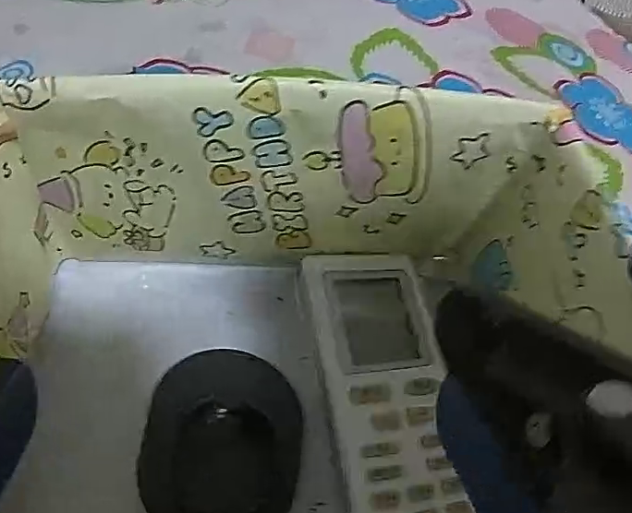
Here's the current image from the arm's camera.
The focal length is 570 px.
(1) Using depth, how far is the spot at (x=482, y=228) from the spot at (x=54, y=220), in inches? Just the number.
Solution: 6.3
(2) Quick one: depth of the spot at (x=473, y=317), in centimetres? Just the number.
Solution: 9.8
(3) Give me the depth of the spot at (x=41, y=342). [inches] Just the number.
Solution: 7.7
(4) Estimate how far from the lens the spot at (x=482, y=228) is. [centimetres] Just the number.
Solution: 21.0
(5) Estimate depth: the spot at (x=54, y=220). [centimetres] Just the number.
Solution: 19.4
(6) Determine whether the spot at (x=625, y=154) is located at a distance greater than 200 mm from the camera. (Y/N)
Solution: Y
